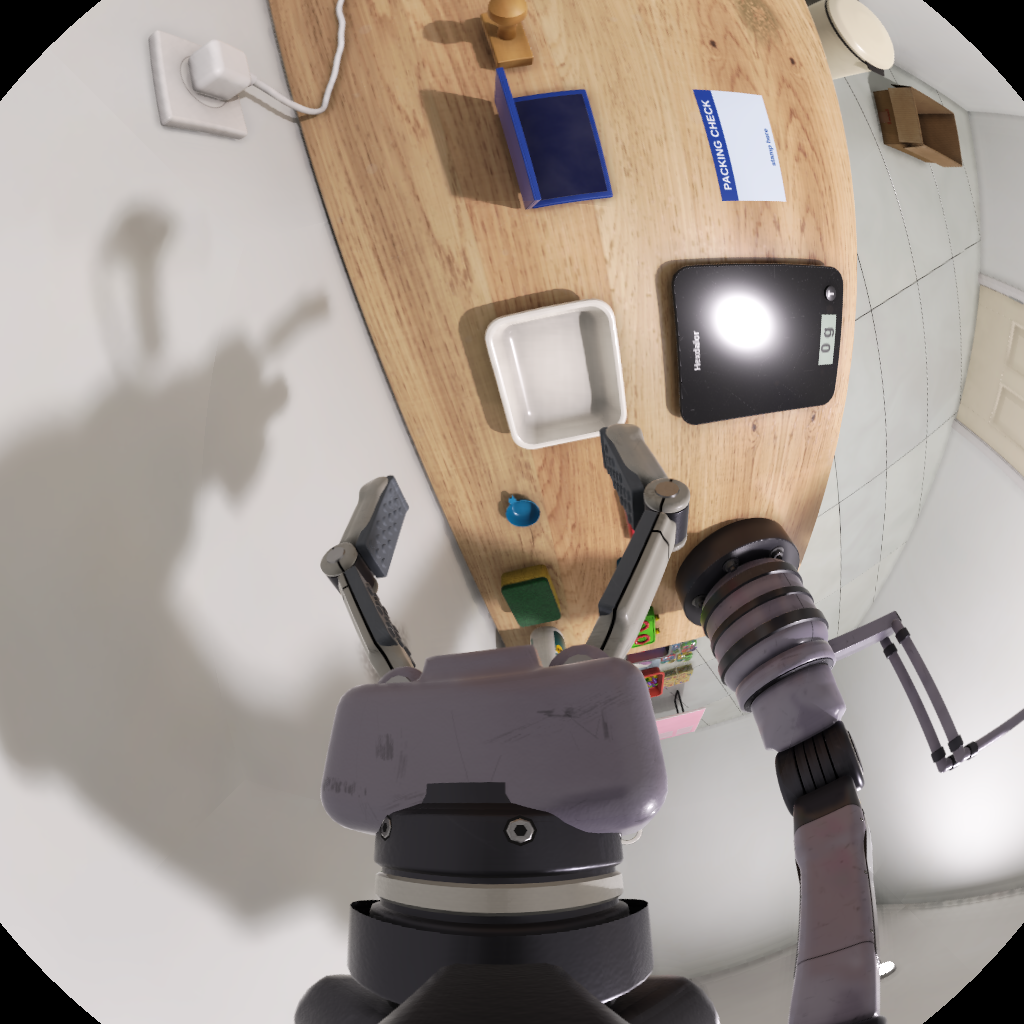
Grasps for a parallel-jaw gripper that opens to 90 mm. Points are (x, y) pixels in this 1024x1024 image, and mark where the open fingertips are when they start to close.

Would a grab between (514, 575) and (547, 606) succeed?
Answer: No

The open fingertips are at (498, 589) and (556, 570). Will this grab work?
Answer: Yes

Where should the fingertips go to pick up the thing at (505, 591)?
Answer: [[498, 589], [556, 571]]

